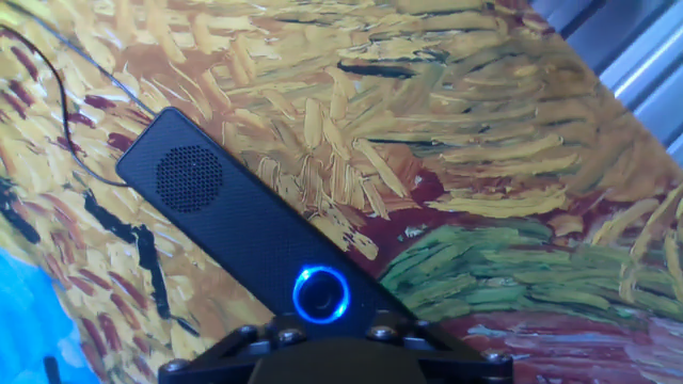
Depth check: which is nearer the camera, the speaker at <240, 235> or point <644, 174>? speaker at <240, 235>
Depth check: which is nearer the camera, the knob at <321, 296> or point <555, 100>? knob at <321, 296>
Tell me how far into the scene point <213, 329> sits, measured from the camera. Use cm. 35.2
